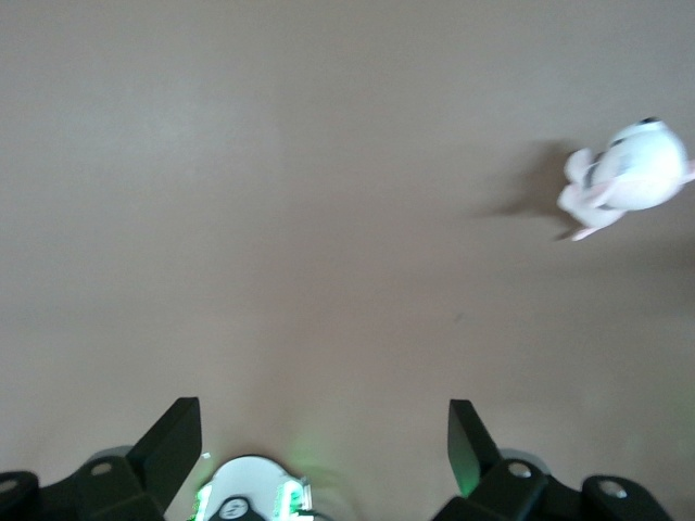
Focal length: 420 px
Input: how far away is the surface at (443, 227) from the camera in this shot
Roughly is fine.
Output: 0.68 m
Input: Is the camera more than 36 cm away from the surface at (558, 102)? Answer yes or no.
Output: Yes
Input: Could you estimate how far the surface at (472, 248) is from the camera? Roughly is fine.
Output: 0.69 m
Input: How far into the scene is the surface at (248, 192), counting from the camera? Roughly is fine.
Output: 0.66 m
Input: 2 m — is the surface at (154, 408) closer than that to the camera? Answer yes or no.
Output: Yes
